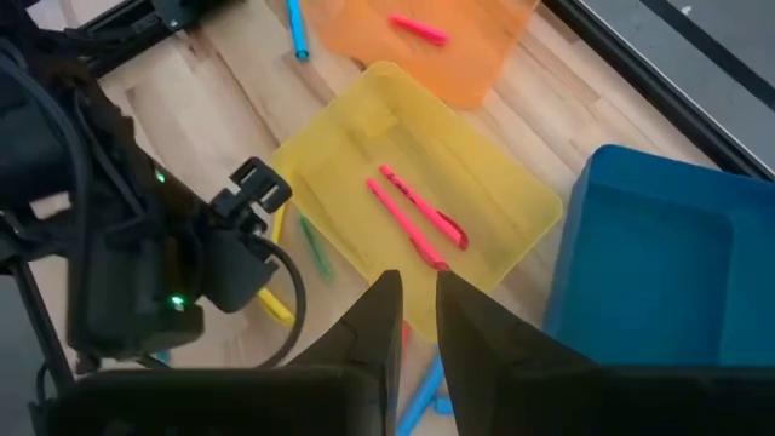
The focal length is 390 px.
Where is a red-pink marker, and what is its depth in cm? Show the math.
Position in the image: (442, 222)
Edges: (385, 165), (467, 246)
Span in pixels = √((467 - 385)² + (246 - 165)²) = 115 px
Real span ≈ 13.4 cm
Depth = focal length · real span / span in pixels = 390 · 13.4 / 115 = 45.4 cm
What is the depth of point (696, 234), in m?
0.42
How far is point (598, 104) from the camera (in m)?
0.47
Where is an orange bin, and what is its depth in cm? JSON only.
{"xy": [455, 68], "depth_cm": 49.8}
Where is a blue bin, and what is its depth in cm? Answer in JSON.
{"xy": [662, 296], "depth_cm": 40.7}
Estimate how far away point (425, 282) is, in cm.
42.8
